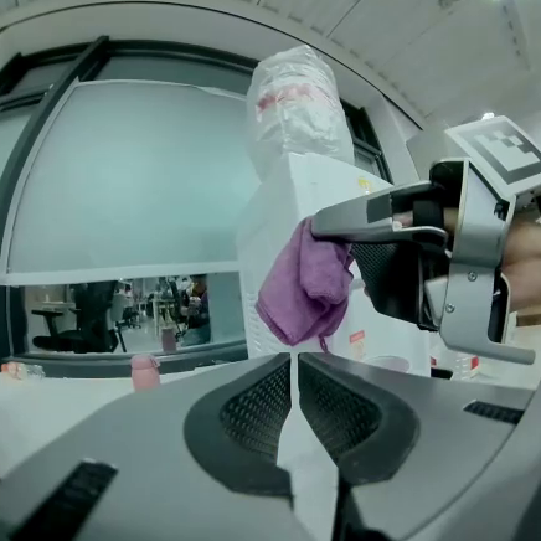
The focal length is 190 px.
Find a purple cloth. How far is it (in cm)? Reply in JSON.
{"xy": [302, 304], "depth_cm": 14.9}
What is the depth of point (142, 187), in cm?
66.7
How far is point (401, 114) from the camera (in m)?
1.710
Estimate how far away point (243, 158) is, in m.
0.955
